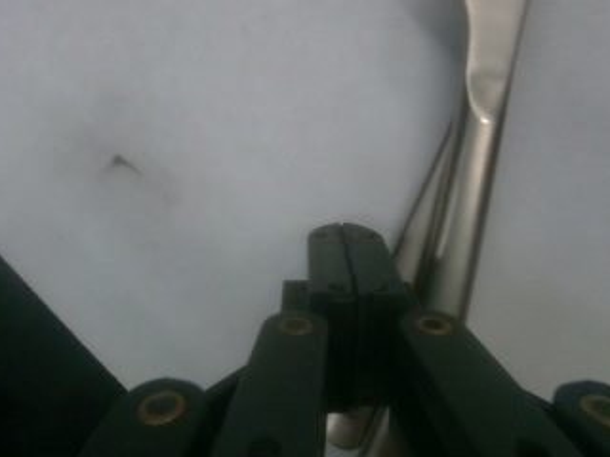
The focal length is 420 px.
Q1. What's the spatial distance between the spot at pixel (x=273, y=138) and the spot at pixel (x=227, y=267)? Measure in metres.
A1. Around 0.038 m, point to point.

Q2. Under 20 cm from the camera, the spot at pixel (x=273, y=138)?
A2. yep

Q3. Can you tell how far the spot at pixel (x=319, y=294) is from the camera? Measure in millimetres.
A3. The camera is 75 mm from the spot at pixel (x=319, y=294).

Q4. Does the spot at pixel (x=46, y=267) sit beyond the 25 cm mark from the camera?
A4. nope

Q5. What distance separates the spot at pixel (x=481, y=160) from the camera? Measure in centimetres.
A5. Depth: 10.2 cm.

